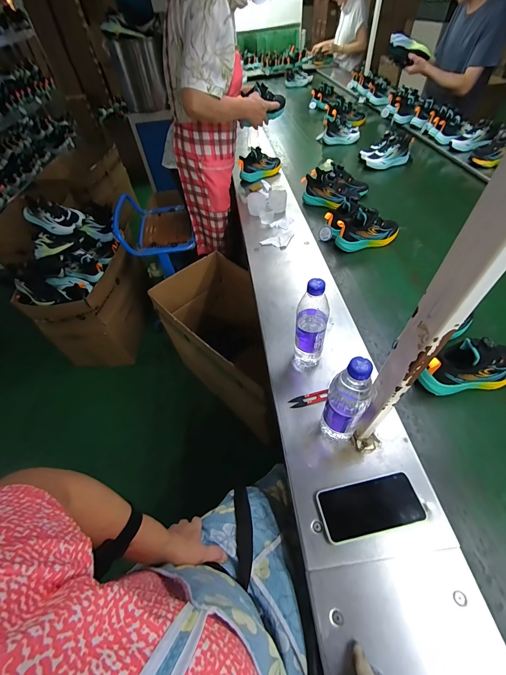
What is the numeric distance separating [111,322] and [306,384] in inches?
40.64

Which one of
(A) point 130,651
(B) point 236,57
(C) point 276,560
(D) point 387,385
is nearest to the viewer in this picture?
(A) point 130,651

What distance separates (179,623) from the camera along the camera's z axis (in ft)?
0.652

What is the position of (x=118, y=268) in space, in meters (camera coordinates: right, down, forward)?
(-0.643, -0.333, 1.318)

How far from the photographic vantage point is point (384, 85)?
5.713 feet

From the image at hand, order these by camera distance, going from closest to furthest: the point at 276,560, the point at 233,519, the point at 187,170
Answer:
the point at 276,560
the point at 233,519
the point at 187,170

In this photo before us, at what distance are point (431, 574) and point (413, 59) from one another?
2277 millimetres

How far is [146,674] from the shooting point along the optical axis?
0.518ft

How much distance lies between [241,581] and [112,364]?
1.294 m

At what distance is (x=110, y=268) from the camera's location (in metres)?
1.254

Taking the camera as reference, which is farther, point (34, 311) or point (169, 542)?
point (34, 311)

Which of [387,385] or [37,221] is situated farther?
[37,221]

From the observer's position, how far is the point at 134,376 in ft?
4.764

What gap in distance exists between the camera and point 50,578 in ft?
0.566

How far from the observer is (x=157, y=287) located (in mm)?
1080

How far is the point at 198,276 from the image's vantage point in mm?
1225

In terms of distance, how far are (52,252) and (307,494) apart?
4.256 ft

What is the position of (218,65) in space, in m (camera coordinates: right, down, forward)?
(-0.102, -0.803, 0.812)

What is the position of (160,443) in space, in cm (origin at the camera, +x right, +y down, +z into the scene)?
(-43.7, 50.4, 130.4)

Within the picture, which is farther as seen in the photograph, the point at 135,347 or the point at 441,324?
the point at 135,347

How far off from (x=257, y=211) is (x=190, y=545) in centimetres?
97.7

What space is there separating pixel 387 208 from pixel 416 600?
1.100 metres

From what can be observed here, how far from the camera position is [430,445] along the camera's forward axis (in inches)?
20.89
